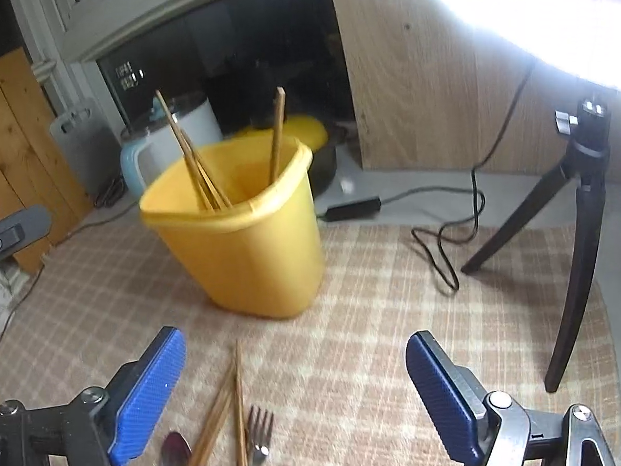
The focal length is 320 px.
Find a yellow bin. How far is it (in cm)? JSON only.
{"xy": [253, 254], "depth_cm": 24.1}
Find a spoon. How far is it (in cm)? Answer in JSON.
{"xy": [174, 458], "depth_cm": 21.8}
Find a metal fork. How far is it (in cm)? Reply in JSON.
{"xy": [259, 425], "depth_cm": 23.3}
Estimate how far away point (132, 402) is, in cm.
6.9
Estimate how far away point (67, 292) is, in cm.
44.7
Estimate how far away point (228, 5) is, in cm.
45.4
